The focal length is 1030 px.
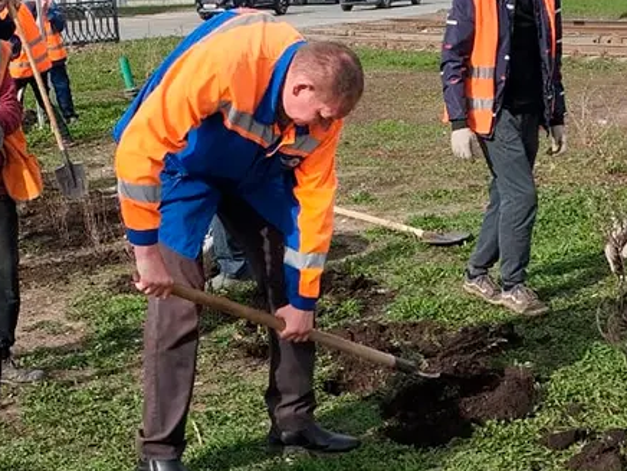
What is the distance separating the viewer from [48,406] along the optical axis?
4.45 m

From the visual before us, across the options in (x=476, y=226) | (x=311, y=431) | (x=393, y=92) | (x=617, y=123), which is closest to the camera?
(x=311, y=431)

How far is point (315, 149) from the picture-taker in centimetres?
344

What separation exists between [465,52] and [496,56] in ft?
0.55

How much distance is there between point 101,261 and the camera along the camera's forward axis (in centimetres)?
664

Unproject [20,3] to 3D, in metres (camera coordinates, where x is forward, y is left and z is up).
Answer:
(9.38, 2.70, 2.13)

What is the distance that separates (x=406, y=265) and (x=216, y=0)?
2804cm

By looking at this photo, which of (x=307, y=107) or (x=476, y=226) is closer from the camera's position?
(x=307, y=107)

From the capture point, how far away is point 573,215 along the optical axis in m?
6.93

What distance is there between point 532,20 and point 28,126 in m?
7.89

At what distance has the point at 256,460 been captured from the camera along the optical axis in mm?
3887

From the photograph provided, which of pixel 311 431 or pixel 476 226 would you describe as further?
pixel 476 226

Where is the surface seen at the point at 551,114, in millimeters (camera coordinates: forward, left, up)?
(5146, -1195, 607)

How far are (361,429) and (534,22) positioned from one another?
2236 millimetres

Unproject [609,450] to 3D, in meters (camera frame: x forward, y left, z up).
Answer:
(3.73, -1.06, -0.77)

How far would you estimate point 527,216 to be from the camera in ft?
16.4

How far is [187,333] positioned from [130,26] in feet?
92.6

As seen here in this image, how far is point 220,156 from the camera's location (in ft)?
11.0

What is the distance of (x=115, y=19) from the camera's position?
23.7 m

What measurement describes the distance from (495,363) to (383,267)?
163cm

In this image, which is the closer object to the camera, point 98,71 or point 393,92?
point 393,92

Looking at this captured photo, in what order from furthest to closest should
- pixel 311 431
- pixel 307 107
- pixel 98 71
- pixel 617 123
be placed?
1. pixel 98 71
2. pixel 617 123
3. pixel 311 431
4. pixel 307 107

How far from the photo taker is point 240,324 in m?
5.35
